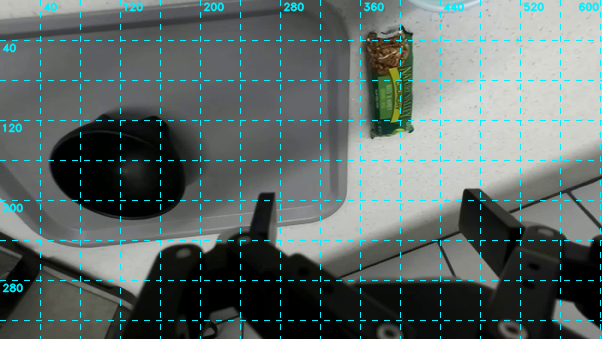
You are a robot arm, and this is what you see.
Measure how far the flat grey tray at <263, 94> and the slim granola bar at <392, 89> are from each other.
roughly 5.2 inches
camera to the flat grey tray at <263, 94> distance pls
The camera is 14.3 inches from the flat grey tray at <263, 94>.
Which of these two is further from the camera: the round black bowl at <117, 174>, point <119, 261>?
Point <119, 261> is further away.
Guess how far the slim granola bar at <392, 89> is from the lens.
The camera is 13.7 inches from the slim granola bar at <392, 89>.
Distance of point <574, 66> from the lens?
I'd say 14.9 inches.
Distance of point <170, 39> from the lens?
Point <170, 39> sits about 12.5 inches away.
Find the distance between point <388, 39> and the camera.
The camera is 12.6 inches from point <388, 39>.
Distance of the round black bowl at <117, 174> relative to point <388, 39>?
It comes to 12.1 inches.
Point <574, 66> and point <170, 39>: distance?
approx 16.7 inches
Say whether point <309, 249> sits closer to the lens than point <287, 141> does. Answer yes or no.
No.
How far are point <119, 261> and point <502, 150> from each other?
approx 23.0 inches
